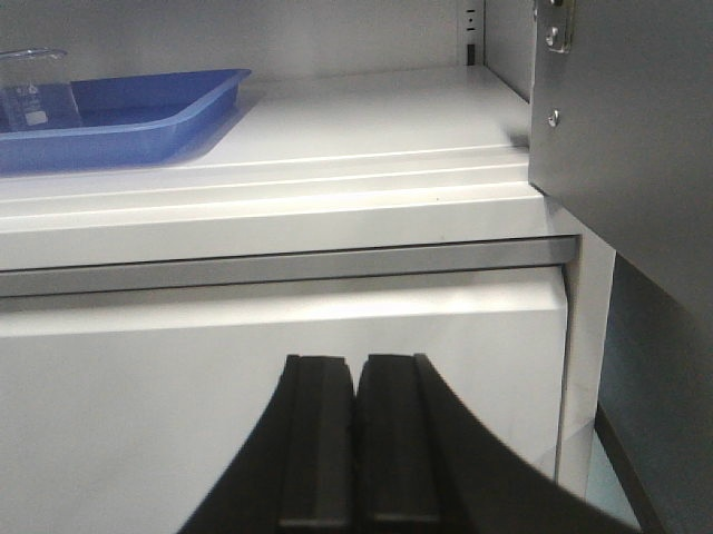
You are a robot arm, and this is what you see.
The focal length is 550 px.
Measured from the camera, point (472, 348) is 13.3 in away.
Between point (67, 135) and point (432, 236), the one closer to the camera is point (432, 236).
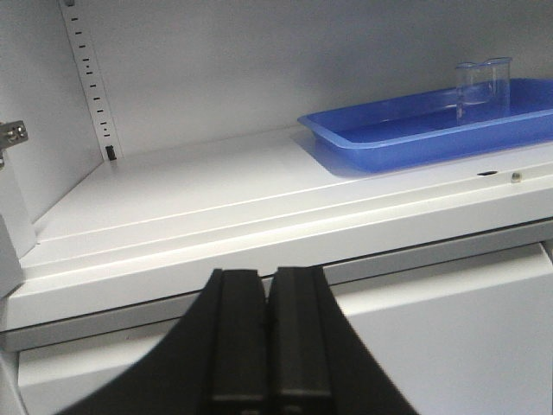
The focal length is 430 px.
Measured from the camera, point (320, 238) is 12.1 in away.
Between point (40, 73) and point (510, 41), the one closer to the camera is point (40, 73).
